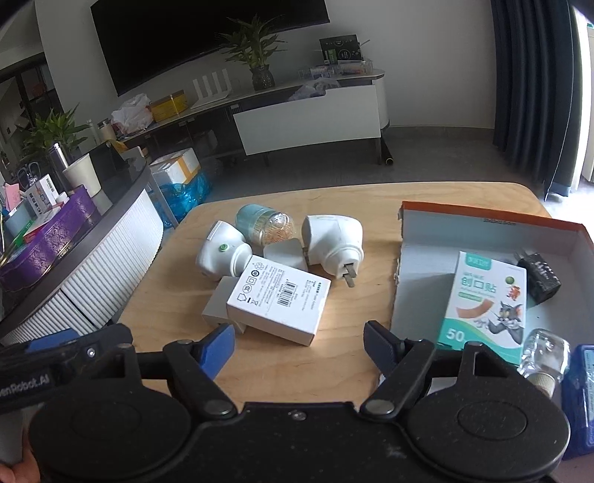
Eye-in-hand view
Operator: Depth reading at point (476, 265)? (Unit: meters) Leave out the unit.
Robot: 0.198
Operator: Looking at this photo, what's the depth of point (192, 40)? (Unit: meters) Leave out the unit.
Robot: 1.024
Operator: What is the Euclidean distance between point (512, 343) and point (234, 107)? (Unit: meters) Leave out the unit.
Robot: 1.263
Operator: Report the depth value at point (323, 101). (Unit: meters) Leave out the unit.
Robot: 0.925
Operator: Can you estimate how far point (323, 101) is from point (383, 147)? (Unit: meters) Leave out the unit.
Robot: 0.455
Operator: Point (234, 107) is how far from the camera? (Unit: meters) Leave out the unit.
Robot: 1.071
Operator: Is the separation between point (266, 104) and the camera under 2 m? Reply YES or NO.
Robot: YES.
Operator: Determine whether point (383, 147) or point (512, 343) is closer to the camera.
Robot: point (512, 343)
